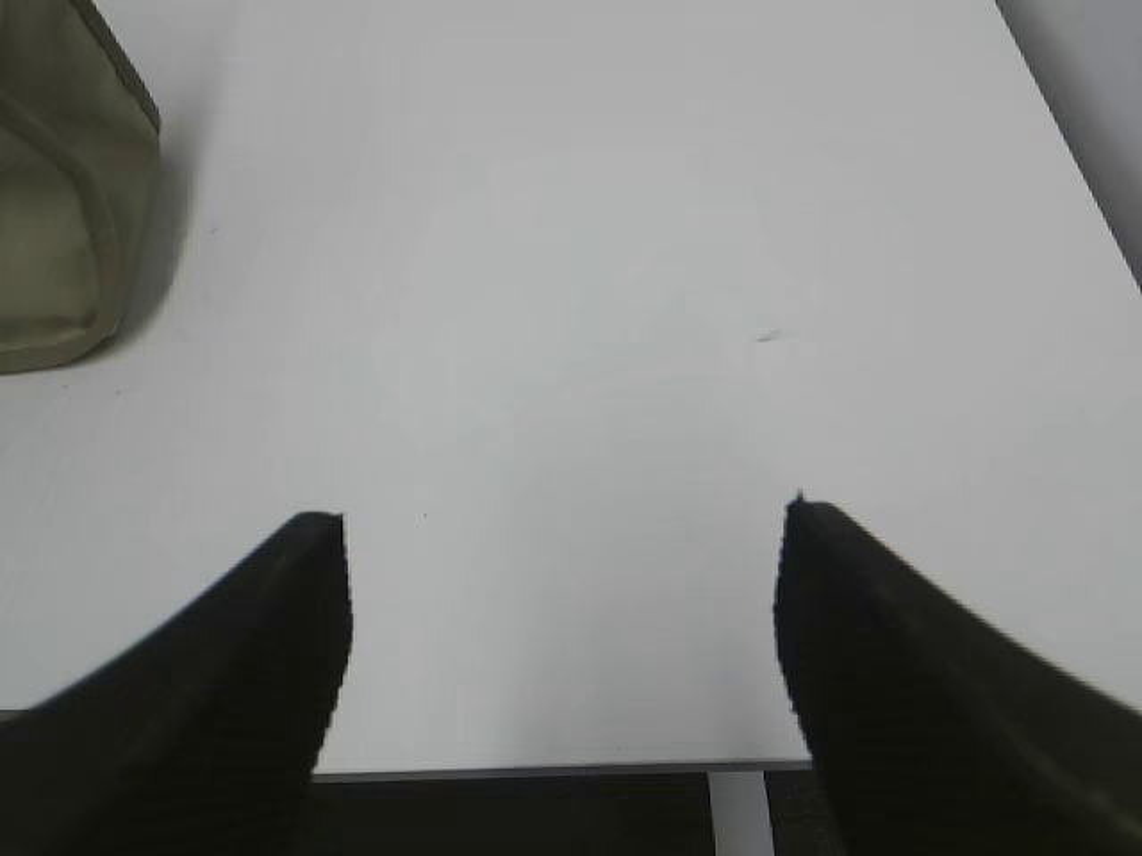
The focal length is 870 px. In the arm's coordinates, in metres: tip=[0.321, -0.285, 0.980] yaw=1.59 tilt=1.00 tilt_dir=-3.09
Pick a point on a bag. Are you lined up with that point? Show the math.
Bag: at (77, 107)
Going straight down, the gripper lands at: (588, 823)
Error right in the image ≈ -0.222 m
Error up in the image ≈ 0.289 m
Image right, in the arm's axes = (cos(yaw), sin(yaw)) = (cos(1.59), sin(1.59)) = (-0.019, 1.000)
Image up, in the arm's axes = (-sin(yaw), cos(yaw)) = (-1.000, -0.019)
Move = error right × image right + error up × image up = -0.222 × (-0.019, 1.000) + 0.289 × (-1.000, -0.019) = (-0.285, -0.227) m
New position = tip + move = (0.321, -0.285) + (-0.285, -0.227) = (0.036, -0.512) m
Length of the move = √((-0.285)² + (-0.227)²) = 0.364 m
Lined up (within 0.02 m)? 0.364 ≥ 0.02, so no
